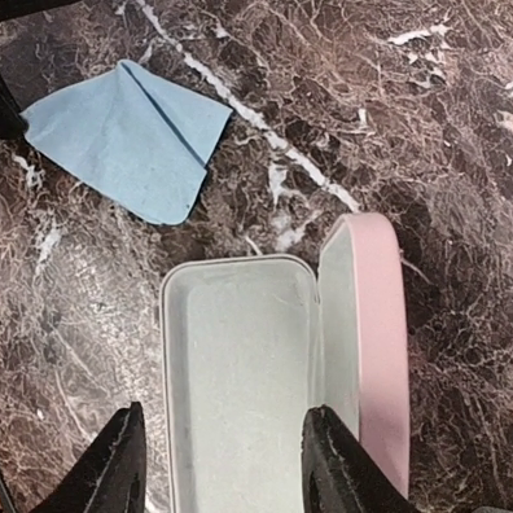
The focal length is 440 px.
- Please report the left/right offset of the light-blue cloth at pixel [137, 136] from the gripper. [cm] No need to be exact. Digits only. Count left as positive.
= 5
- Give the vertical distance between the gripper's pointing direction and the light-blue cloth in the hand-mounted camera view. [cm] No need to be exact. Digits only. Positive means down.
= -2
